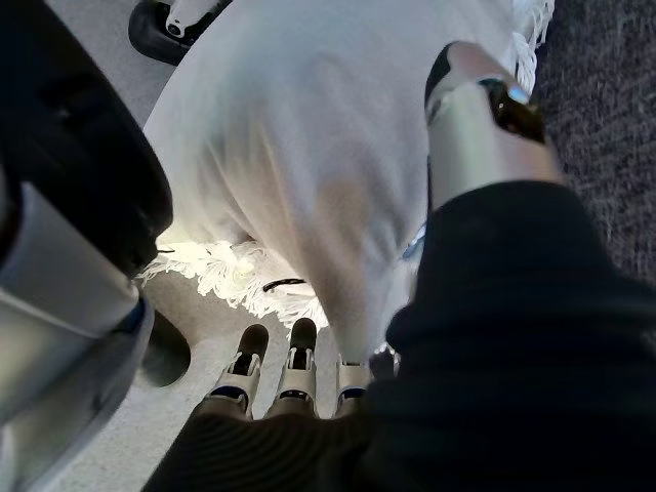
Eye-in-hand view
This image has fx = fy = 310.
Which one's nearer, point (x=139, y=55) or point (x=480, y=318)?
point (x=480, y=318)
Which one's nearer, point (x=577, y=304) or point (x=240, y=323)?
point (x=577, y=304)
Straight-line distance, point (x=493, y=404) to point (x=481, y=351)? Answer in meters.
0.007
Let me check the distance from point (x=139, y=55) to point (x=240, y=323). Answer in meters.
0.335
